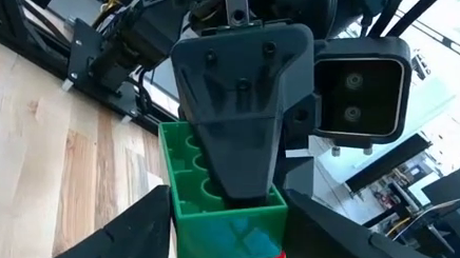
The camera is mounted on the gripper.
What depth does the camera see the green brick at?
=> about 3.8 in
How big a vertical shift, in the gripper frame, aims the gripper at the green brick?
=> down: 0.1 in
